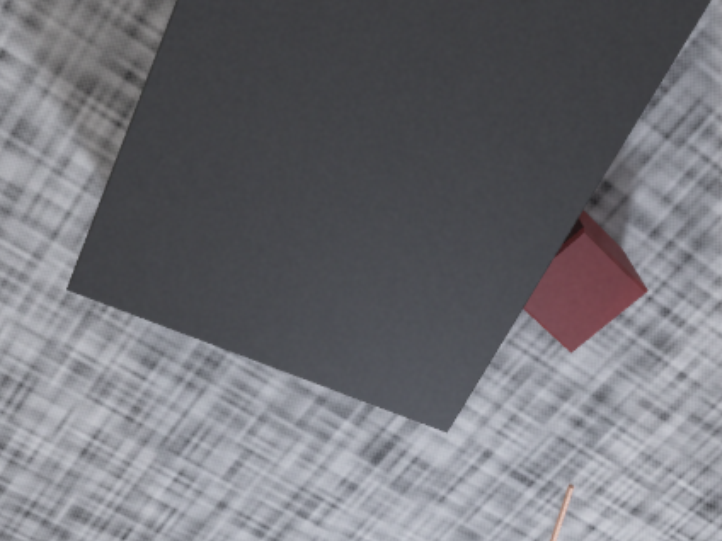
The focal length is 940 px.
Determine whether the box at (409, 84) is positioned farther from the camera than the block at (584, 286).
no
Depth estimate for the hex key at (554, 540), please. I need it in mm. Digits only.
457
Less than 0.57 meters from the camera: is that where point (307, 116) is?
yes
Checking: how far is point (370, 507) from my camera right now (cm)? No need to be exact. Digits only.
45
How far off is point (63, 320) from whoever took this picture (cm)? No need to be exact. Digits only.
40
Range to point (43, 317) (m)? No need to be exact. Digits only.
0.40
